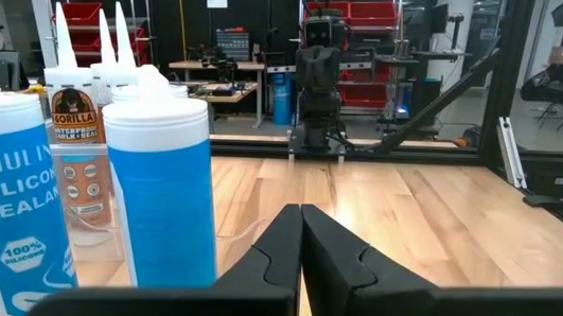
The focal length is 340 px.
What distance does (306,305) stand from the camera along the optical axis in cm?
34.2

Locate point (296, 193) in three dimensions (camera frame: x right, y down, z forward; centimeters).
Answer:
(2.5, 6.2, 59.8)

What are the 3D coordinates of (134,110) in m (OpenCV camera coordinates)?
(-0.066, -0.021, 0.151)

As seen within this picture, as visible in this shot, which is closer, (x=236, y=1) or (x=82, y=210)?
(x=82, y=210)

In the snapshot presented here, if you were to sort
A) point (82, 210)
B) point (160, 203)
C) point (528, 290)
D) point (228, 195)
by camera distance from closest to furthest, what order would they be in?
point (528, 290) < point (160, 203) < point (82, 210) < point (228, 195)

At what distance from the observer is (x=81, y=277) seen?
37.4 cm

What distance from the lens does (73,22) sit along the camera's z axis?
4830mm

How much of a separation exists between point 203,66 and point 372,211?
4.146 meters

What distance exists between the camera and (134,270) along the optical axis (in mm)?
181

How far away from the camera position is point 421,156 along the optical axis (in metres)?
0.760

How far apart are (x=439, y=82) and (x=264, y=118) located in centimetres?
239.4

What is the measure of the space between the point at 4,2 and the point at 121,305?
6461 millimetres

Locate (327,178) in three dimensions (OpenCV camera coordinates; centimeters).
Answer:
(8.7, 4.0, 66.6)

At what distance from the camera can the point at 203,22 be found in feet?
16.844

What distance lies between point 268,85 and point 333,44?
14.902ft

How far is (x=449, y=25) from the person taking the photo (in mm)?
4427

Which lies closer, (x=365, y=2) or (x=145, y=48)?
(x=365, y=2)

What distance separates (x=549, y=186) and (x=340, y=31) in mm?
560

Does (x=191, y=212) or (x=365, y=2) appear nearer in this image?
(x=191, y=212)

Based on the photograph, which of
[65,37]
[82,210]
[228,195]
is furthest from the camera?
[228,195]

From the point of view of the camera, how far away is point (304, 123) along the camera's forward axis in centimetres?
76.9

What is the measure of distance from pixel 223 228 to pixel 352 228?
0.600 feet

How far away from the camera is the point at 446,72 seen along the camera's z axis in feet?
14.067
